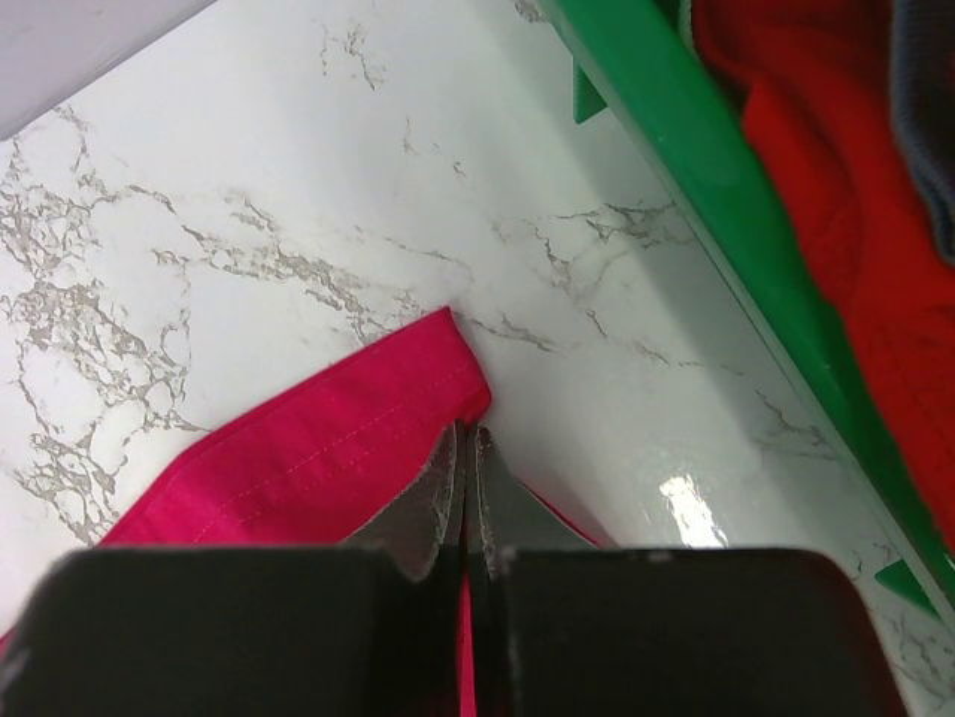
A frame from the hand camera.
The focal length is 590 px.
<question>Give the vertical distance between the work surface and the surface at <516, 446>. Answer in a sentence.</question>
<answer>It's 0.0 cm up.</answer>
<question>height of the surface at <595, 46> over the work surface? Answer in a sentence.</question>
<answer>It's 6.0 cm up.</answer>
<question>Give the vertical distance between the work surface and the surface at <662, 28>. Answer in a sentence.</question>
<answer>It's 6.3 cm up.</answer>
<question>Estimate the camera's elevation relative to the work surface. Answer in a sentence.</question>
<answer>It's 15.2 cm up.</answer>
